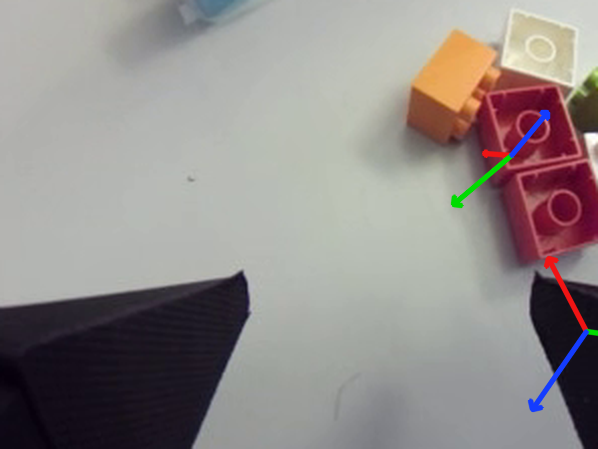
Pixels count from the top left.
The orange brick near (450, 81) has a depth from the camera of 14.6 centimeters.
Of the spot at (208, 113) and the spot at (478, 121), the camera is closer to the spot at (478, 121).
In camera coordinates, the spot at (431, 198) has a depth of 17.0 centimeters.
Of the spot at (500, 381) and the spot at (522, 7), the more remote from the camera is the spot at (522, 7).
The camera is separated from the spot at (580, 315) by 7.5 centimeters.
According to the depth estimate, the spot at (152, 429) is 7.2 centimeters from the camera.
